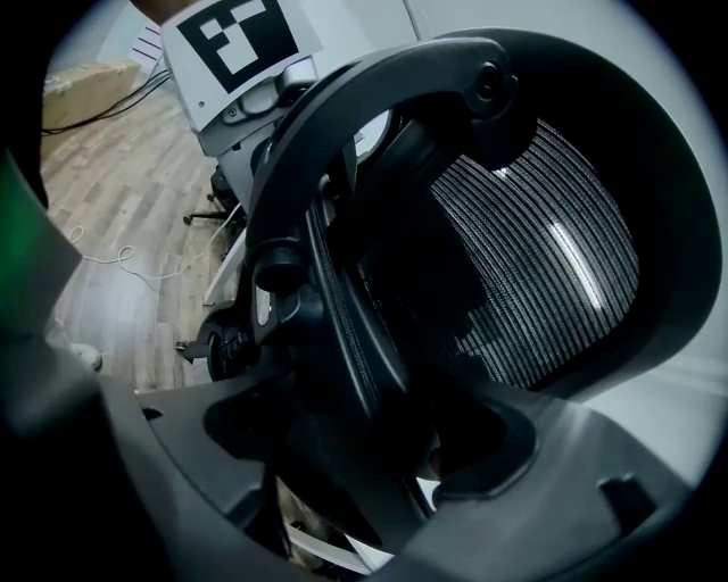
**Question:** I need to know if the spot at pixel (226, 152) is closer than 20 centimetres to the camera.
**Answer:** yes

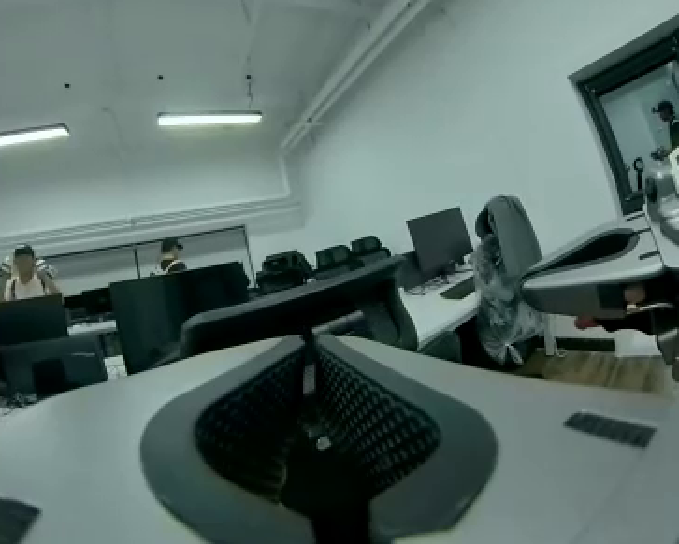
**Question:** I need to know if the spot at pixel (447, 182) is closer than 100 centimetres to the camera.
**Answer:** no

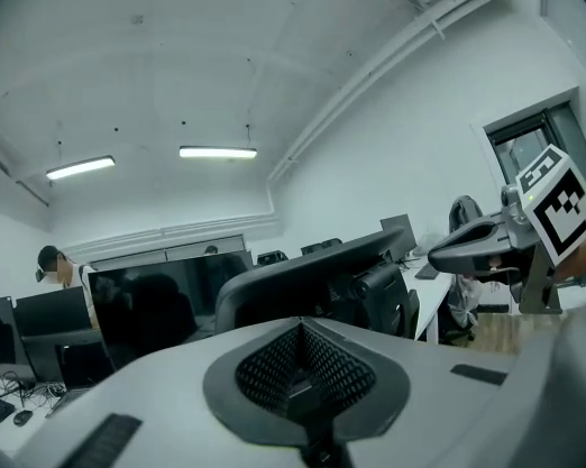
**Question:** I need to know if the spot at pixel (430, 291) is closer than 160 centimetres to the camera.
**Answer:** yes

